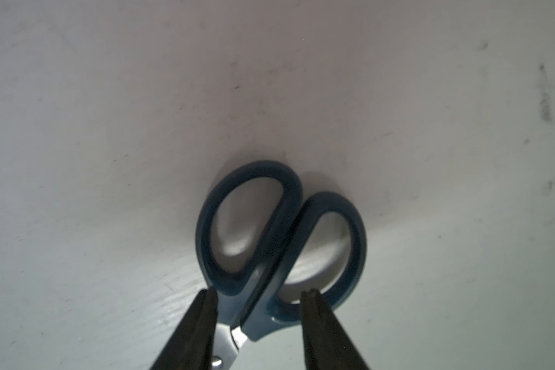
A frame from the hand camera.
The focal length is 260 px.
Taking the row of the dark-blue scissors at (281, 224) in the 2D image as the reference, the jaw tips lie below it.
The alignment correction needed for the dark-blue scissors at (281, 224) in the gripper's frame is 1.1 cm to the right and 1.6 cm up.
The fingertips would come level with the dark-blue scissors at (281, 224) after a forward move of 2.1 cm.
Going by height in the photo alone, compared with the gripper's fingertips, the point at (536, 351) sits lower.
